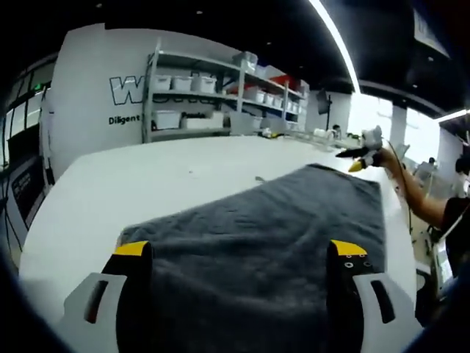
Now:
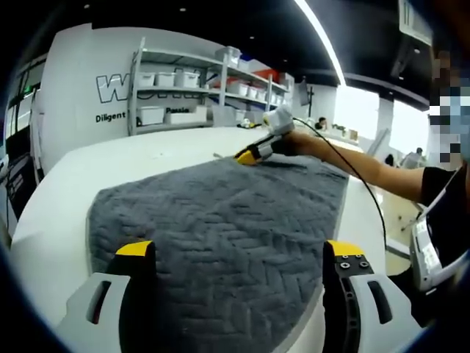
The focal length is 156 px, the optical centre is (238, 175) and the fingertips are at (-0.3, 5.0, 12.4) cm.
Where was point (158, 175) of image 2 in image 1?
[199, 208]
